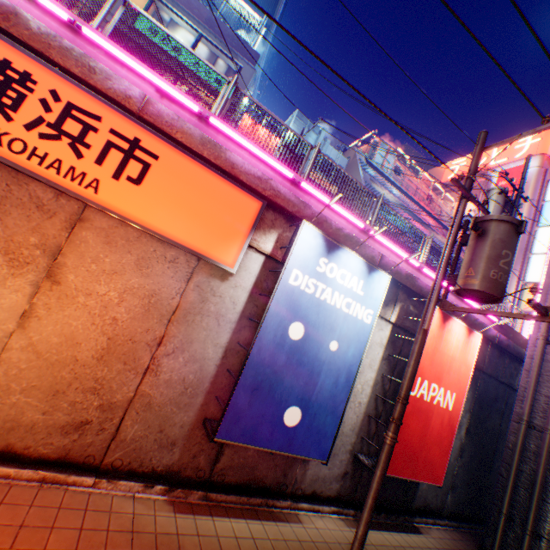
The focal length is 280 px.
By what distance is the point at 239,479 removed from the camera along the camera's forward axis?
224 inches

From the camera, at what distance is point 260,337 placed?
16.9 feet

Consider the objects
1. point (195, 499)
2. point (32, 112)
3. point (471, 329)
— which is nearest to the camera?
point (32, 112)

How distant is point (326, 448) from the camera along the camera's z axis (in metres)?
5.82

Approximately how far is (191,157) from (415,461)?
8.82m

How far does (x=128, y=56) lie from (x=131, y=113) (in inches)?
51.4

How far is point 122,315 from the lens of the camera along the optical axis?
15.6 feet

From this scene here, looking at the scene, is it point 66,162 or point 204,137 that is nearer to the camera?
point 66,162

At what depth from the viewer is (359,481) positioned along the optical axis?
7090 millimetres

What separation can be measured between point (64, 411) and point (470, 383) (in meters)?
11.0

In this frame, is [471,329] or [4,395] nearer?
[4,395]

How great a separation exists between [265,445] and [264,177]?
527cm

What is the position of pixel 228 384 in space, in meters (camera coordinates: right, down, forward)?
(-0.95, 2.22, 5.58)

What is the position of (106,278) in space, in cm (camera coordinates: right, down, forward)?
(-287, 5, 467)

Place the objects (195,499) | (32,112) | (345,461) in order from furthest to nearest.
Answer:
(345,461), (195,499), (32,112)

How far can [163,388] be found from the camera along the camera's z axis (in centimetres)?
505

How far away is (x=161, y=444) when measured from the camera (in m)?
5.04

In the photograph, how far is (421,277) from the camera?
336 inches

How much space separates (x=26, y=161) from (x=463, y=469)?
13.6 m

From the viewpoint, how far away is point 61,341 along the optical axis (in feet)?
14.4

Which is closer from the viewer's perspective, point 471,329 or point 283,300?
point 283,300

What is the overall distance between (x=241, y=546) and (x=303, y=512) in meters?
2.15

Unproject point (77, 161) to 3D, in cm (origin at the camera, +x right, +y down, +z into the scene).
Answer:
(-313, -179, 436)
